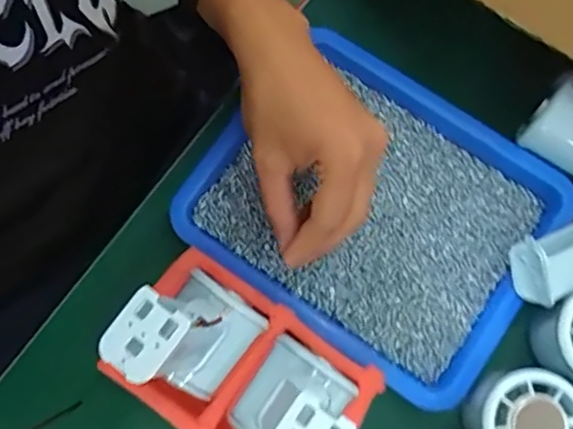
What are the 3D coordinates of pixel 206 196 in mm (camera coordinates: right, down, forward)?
(-53, -12, 394)

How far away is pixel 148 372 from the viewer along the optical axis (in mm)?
230

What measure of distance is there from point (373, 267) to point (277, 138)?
0.127 metres

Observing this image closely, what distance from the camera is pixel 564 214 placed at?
392mm

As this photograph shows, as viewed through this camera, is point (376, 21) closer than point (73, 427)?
No

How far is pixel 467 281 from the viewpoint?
39.2cm

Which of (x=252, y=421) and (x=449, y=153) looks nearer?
(x=252, y=421)

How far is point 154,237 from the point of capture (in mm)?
388

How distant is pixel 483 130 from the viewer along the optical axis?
39.3cm

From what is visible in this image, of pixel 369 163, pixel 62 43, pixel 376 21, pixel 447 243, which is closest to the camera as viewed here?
pixel 369 163

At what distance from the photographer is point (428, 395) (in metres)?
0.362

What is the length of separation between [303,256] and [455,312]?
4.73 inches

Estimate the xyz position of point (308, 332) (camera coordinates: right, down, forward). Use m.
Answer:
(0.013, 0.070, 0.354)

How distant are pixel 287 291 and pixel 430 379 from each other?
0.104 m

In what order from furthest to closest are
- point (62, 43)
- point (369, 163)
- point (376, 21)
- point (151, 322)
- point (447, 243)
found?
1. point (376, 21)
2. point (447, 243)
3. point (62, 43)
4. point (369, 163)
5. point (151, 322)

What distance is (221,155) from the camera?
396 millimetres

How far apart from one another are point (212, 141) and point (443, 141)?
15.7 centimetres

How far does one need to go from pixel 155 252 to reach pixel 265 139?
0.122 meters

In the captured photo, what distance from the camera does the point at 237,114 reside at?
0.390 metres

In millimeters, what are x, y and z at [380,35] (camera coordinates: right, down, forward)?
(71, -135, 449)

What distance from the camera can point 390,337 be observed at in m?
0.382

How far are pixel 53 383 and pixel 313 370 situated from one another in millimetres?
174

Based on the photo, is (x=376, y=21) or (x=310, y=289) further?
(x=376, y=21)
